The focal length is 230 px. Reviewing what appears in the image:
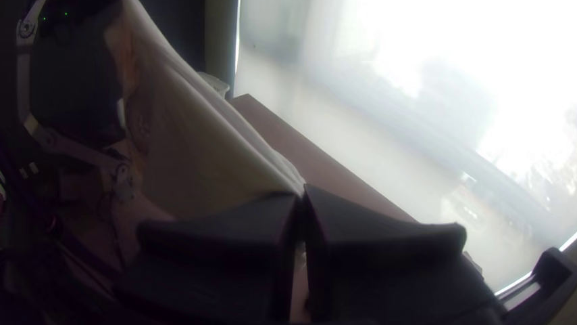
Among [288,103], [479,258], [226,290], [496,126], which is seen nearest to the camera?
[226,290]

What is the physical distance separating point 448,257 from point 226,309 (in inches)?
1.74

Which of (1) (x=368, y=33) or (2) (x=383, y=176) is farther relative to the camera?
(2) (x=383, y=176)

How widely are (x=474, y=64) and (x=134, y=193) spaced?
108.5 cm

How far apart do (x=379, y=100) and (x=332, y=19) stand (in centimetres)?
35.2

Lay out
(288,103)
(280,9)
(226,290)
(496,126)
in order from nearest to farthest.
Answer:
1. (226,290)
2. (496,126)
3. (280,9)
4. (288,103)

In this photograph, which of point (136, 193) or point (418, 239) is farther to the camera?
point (136, 193)

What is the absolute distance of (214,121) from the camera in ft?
0.340

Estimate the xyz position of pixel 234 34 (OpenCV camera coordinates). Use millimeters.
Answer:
(-331, -740, 1199)

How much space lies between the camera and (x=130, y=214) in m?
0.562

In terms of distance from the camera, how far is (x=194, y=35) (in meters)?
1.429

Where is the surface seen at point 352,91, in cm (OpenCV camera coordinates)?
(24.4, -26.7, 83.6)

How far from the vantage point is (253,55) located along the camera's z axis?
116.1cm

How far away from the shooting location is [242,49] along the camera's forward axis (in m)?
1.209

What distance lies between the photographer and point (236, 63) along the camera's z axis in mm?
1316

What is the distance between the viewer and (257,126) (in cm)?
90.9

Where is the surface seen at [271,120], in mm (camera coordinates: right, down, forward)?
(-69, -173, 943)

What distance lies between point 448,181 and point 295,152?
22.38 inches

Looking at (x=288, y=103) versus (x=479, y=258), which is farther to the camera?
(x=288, y=103)

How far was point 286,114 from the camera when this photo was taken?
3.857 feet

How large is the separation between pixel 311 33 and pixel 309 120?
0.398 metres

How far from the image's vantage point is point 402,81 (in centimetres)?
66.9

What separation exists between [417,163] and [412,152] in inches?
1.86
